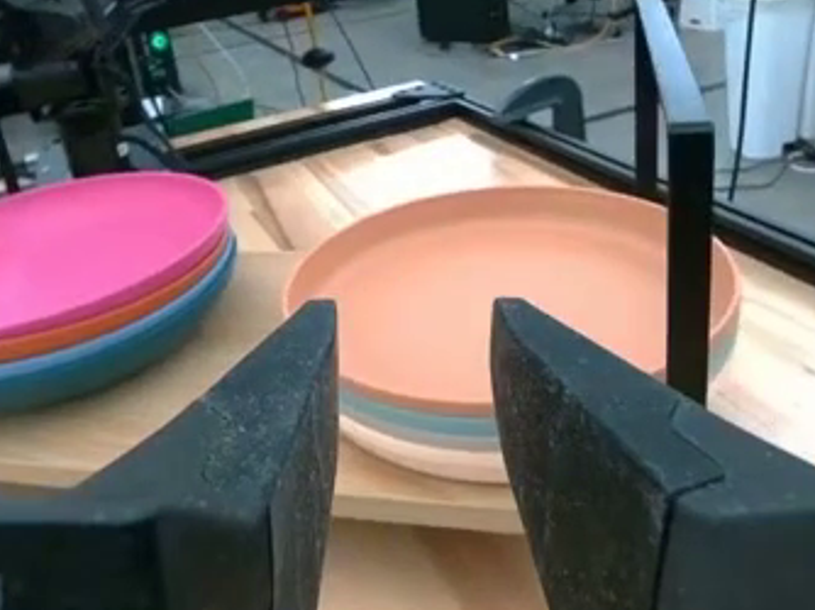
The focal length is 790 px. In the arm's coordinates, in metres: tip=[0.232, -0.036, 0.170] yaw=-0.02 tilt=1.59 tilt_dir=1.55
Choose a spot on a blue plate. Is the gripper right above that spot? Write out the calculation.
Blue plate: at (37, 381)
Spot straight below the gripper: below the image
Offset right in the image ≈ -0.162 m
Offset up in the image ≈ 0.190 m
Image right, in the arm's axes = (cos(yaw), sin(yaw)) = (cos(-0.02), sin(-0.02)) = (1.000, -0.020)
Image up, in the arm's axes = (-sin(yaw), cos(yaw)) = (0.020, 1.000)
Move = offset right * image right + offset up * image up = -0.162 * (1.000, -0.020) + 0.190 * (0.020, 1.000) = (-0.158, 0.193) m
Goal = tip + move = (0.232, -0.036) + (-0.158, 0.193) = (0.074, 0.157) m
Distance to move = sqrt((-0.158)^2 + 0.193^2) = 0.249 m
Lined up (within 0.02 m)? 0.249 >= 0.02, so no
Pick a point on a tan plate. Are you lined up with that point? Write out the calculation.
Tan plate: at (562, 247)
Spot straight below the gripper: below the image
Offset right in the image ≈ 0.077 m
Offset up in the image ≈ 0.259 m
Image right, in the arm's axes = (cos(yaw), sin(yaw)) = (cos(-0.02), sin(-0.02)) = (1.000, -0.020)
Image up, in the arm's axes = (-sin(yaw), cos(yaw)) = (0.020, 1.000)
Move = offset right * image right + offset up * image up = 0.077 * (1.000, -0.020) + 0.259 * (0.020, 1.000) = (0.082, 0.257) m
Goal = tip + move = (0.232, -0.036) + (0.082, 0.257) = (0.314, 0.221) m
Distance to move = sqrt(0.082^2 + 0.257^2) = 0.270 m
Lined up (within 0.02 m)? 0.270 >= 0.02, so no
